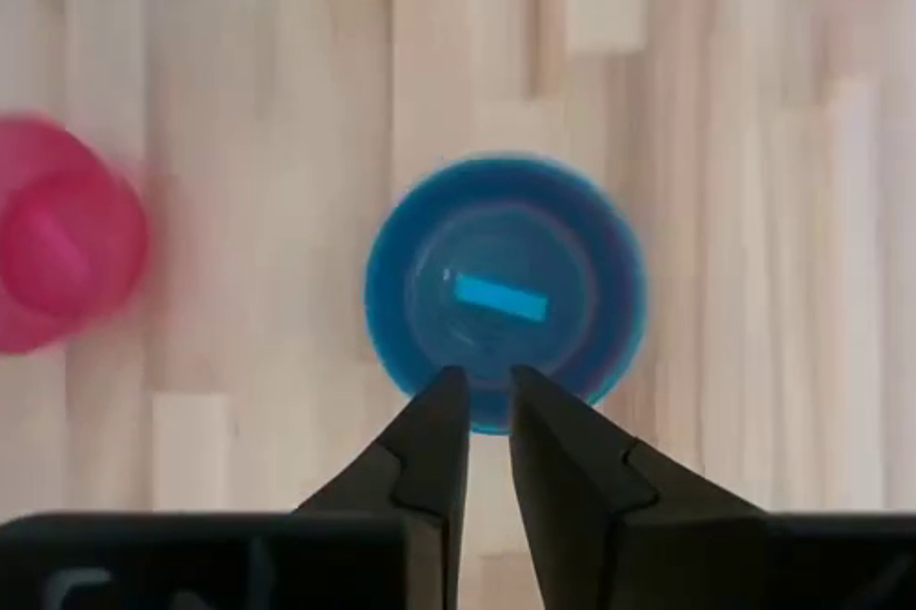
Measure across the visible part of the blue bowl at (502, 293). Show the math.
Physical span ≈ 12.1 cm
Edges: (371, 333), (637, 245)
Span in the image = sqrt((637 - 371)^2 + (333 - 245)^2) = 280 px
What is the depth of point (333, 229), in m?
0.321
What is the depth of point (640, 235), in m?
0.315
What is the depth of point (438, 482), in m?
0.065
